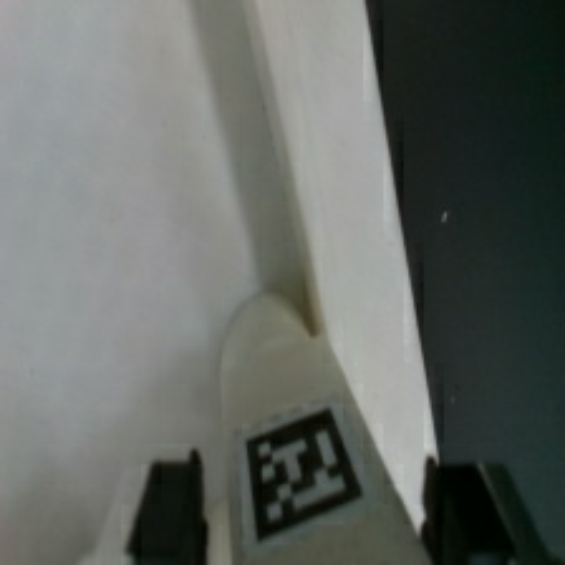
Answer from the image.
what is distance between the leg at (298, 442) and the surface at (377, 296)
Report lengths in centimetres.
4.3 centimetres.
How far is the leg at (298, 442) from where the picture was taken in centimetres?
8.6 centimetres.
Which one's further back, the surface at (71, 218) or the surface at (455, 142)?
The surface at (455, 142).
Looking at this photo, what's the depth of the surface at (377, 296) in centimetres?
11.7 centimetres.
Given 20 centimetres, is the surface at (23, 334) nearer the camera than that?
Yes.
